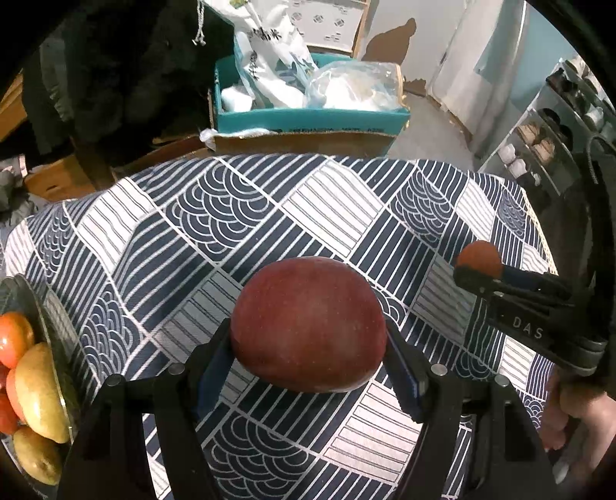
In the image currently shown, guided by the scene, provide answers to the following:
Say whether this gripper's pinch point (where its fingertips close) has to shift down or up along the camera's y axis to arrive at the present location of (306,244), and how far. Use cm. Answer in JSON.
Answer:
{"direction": "up", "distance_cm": 4.7}

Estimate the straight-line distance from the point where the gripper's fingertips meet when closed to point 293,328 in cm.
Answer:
5.7

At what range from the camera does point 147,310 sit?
0.434ft

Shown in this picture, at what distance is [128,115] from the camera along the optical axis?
1.073 feet

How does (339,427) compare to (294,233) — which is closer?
(339,427)

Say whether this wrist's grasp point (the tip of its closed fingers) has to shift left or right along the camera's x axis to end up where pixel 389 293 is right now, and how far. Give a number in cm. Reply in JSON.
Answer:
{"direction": "right", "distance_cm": 7.3}

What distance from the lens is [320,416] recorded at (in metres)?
0.144

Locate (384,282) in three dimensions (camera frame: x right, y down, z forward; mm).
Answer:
(69, 21, 200)

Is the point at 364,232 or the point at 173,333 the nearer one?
the point at 173,333

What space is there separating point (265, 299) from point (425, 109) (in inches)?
66.57

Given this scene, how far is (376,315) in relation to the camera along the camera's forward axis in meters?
0.089

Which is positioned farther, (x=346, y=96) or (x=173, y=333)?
(x=346, y=96)

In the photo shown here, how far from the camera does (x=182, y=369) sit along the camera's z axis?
7.0 centimetres

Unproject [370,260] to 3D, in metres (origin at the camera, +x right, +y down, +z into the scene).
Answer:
(0.057, 0.001, 0.205)

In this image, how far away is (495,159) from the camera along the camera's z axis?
2.576ft

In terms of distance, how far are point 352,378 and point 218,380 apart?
52mm

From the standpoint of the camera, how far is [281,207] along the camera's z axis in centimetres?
19.7

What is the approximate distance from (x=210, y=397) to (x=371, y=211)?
0.202m

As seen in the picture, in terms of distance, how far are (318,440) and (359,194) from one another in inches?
8.37

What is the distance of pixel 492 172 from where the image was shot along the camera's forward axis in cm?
84.6

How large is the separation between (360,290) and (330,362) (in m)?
0.030

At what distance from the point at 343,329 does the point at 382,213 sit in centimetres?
17.1

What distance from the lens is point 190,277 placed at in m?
0.159

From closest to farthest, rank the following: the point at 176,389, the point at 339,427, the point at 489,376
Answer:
the point at 176,389 < the point at 339,427 < the point at 489,376

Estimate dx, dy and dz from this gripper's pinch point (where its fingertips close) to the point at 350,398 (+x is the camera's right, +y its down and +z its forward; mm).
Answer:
(34, 70, 23)

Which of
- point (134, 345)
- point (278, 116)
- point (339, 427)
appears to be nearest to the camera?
point (134, 345)

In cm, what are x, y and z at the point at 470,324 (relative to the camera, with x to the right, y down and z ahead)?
(17.3, 6.9, 19.9)
